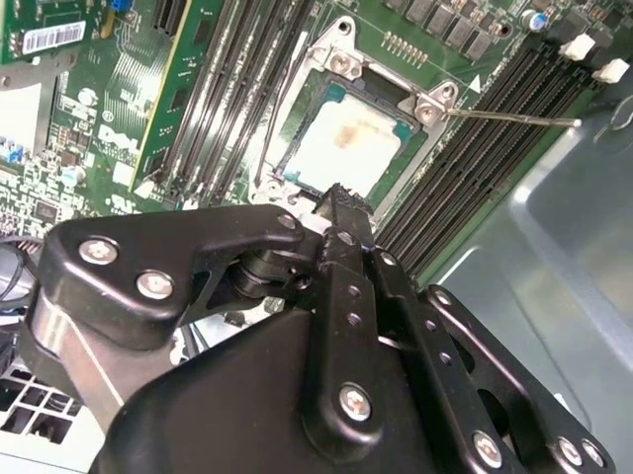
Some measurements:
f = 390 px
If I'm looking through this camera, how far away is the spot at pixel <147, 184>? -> roughly 190 mm
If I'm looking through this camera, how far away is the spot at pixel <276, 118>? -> roughly 188 mm
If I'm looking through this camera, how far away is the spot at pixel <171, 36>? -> roughly 163 mm
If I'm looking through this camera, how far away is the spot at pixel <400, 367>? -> roughly 86 mm
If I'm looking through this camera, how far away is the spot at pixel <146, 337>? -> roughly 66 mm
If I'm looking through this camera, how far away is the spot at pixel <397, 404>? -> roughly 75 mm
